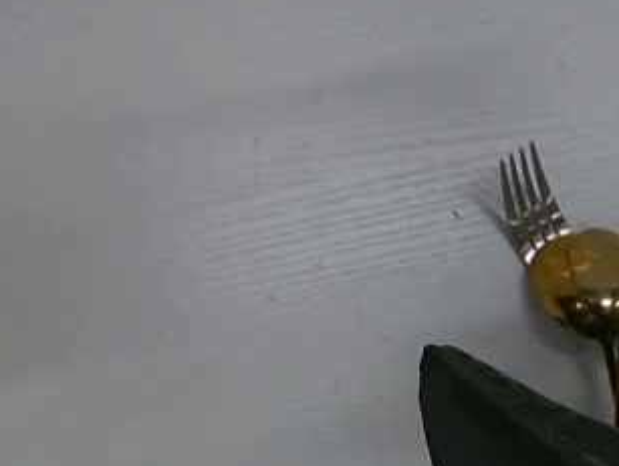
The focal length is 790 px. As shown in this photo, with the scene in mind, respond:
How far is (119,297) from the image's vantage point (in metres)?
0.316

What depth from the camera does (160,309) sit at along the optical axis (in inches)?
12.53

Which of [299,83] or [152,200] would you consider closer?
[152,200]

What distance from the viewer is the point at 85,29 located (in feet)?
1.114

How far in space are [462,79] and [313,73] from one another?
68 mm

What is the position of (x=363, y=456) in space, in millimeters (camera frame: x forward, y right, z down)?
(321, 22, 91)

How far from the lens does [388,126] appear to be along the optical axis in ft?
1.169

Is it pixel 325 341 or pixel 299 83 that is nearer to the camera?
pixel 325 341

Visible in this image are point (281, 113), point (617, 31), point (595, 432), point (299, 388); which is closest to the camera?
point (595, 432)

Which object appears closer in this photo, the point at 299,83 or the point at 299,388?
the point at 299,388

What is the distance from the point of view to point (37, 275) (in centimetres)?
31.1

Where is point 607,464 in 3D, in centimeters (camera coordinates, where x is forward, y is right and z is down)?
(9.0, 3.3, 2.6)

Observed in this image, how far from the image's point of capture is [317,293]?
1.091 feet

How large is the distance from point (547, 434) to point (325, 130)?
0.856ft

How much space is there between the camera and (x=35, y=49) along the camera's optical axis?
333 millimetres

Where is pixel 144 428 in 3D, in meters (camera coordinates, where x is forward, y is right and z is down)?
(0.306, -0.066, 0.078)

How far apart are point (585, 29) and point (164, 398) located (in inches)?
10.06

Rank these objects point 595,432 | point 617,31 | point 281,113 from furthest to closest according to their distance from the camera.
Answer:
point 617,31 → point 281,113 → point 595,432

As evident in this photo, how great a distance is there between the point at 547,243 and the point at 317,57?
0.128 metres

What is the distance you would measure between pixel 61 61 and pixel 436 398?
0.253m

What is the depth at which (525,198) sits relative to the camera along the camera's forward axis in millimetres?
360

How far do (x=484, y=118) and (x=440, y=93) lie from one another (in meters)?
0.022

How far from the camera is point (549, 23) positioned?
1.257 ft
